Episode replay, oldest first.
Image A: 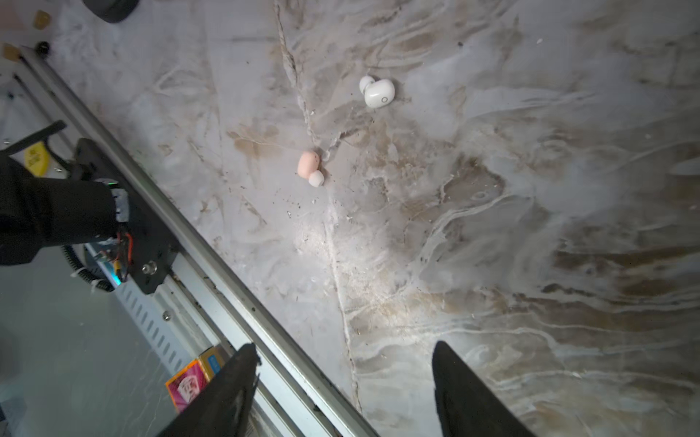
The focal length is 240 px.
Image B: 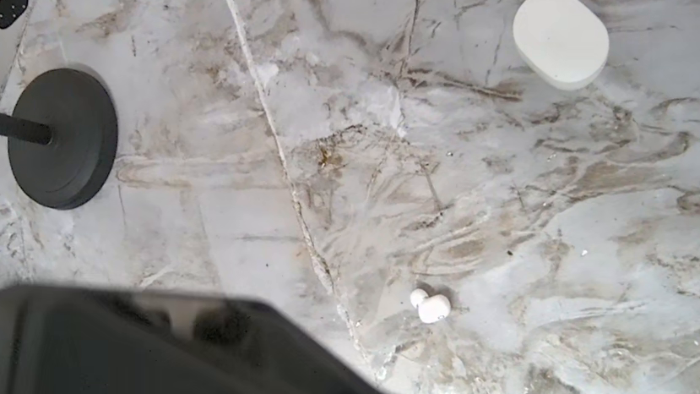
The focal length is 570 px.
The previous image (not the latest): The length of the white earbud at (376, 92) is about 2.6 centimeters.
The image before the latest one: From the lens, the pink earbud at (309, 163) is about 19.0 centimeters away.
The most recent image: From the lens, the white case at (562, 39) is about 33.4 centimeters away.
